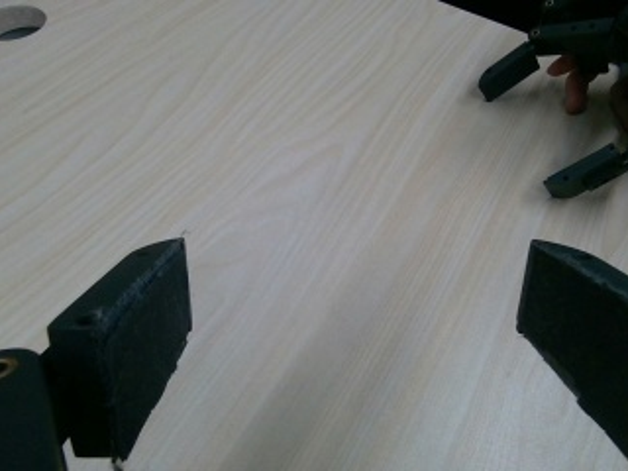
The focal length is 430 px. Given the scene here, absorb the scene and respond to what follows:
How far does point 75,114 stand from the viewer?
0.921 ft

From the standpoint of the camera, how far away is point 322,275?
0.736ft

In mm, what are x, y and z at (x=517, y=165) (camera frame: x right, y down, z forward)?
(133, -46, 277)

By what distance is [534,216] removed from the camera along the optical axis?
25.4cm

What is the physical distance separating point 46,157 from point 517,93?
328mm

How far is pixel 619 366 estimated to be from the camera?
70mm

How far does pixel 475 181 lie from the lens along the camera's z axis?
0.267 m

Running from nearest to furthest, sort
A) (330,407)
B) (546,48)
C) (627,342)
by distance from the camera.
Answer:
1. (627,342)
2. (330,407)
3. (546,48)

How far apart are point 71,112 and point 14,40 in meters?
0.122

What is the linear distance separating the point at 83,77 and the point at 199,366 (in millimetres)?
231

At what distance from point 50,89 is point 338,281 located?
0.795ft

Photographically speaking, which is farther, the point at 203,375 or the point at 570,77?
the point at 570,77

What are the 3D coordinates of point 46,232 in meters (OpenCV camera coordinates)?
(-0.145, -0.002, 0.230)

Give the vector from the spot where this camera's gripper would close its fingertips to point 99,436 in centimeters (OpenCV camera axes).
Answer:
(-4.5, 2.4, -4.6)

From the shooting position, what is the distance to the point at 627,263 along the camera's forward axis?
0.239 m

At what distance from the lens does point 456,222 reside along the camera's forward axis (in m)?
0.248

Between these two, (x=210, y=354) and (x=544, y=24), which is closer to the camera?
(x=210, y=354)

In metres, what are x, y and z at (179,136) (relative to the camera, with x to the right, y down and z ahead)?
(-0.086, -0.064, 0.275)

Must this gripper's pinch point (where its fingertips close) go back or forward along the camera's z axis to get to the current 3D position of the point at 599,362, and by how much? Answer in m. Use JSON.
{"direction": "back", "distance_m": 0.039}

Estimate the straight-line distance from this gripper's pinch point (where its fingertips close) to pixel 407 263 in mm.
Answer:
125

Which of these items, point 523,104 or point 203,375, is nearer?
point 203,375

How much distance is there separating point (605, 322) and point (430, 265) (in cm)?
15.8

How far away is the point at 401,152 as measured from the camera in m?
0.278

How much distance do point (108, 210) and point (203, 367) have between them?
0.108m

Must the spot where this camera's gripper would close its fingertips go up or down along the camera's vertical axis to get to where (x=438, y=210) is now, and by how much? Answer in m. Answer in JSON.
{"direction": "up", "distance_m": 0.022}

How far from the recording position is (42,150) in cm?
26.2

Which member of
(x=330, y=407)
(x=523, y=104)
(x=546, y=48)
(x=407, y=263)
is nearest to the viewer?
(x=330, y=407)
